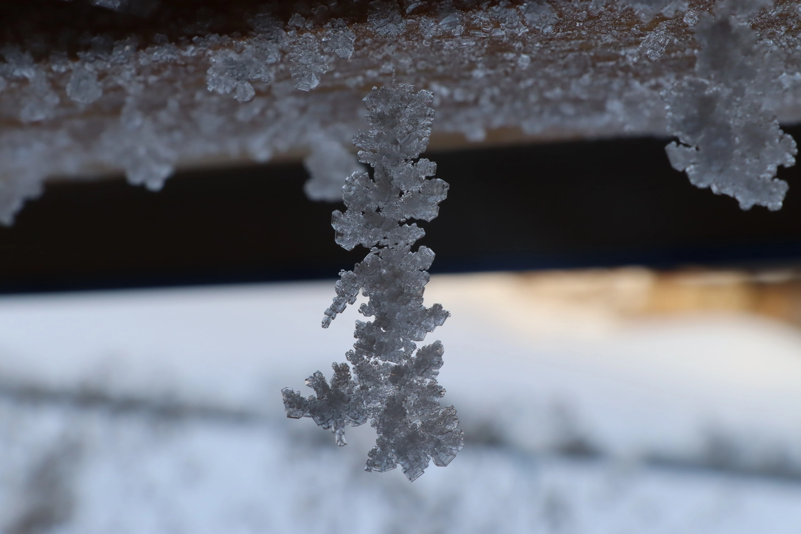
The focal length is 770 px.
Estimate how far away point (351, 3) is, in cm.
5.6
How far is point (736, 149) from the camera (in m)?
0.058
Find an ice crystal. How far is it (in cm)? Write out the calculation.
Location: (391, 298)
Edges: (385, 468), (391, 87)
Apparent size = √((391 - 385)² + (468 - 87)²) = 381 px
Actual size ≈ 3.0 cm
Distance = focal length · actual size / apparent size = 770 · 3.0 / 381 = 6.1 cm
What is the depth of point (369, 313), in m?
0.061
